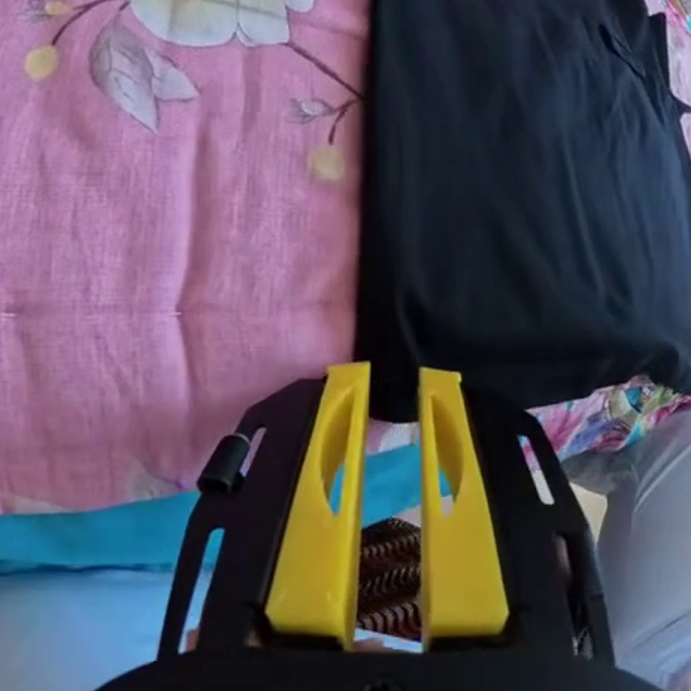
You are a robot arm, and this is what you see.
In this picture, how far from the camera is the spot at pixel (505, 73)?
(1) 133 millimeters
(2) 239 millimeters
2
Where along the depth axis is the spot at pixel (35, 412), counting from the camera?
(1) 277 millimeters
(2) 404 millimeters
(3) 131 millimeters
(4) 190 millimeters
3
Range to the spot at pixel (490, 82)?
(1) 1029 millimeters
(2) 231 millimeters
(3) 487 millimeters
2
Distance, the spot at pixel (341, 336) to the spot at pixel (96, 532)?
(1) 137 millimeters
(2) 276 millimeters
1
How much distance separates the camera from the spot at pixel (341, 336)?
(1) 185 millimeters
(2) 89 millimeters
1
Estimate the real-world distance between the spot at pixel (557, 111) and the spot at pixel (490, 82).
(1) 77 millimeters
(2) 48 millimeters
1
